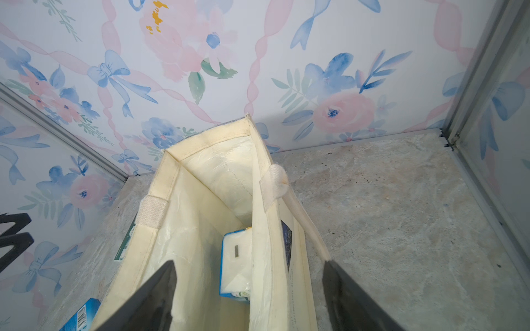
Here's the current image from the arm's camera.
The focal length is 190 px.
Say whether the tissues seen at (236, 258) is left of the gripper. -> yes
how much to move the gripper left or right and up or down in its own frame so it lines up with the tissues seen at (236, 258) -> 30 millimetres to the left, 184 millimetres down.
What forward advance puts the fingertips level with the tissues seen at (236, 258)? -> Approx. 154 millimetres.
